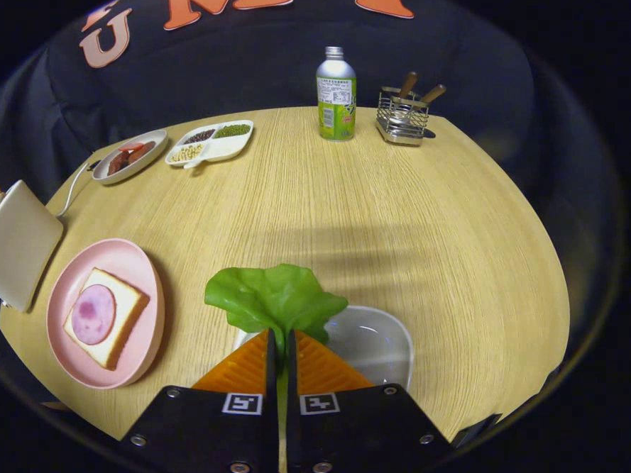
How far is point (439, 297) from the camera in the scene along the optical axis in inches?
7.65

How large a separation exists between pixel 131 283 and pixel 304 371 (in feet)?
0.717

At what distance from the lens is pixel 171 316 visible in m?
0.183

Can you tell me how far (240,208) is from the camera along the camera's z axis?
0.906 ft

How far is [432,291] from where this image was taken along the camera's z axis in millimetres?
199

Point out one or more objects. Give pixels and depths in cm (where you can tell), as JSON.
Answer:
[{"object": "pink plate", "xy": [135, 265], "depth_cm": 20.0}, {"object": "ham-topped bread", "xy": [106, 318], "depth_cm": 15.0}, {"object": "toaster", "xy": [15, 244]}, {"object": "leafy greens", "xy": [277, 297]}]

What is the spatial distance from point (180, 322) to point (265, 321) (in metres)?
0.111

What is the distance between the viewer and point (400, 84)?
1.586 ft

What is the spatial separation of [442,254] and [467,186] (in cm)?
16.0

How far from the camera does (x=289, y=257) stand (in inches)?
9.02

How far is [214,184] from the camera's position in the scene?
1.022 ft

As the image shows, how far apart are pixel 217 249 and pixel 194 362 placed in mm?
139

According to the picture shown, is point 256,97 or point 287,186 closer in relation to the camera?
point 287,186

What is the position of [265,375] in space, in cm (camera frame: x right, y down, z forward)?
(-2.0, 7.2, 8.6)

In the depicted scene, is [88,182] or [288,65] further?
[288,65]

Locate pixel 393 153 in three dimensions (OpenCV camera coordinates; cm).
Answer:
(12.8, -15.0, 33.8)

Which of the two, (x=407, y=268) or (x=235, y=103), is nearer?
(x=407, y=268)

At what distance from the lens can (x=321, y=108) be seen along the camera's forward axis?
1.020 ft
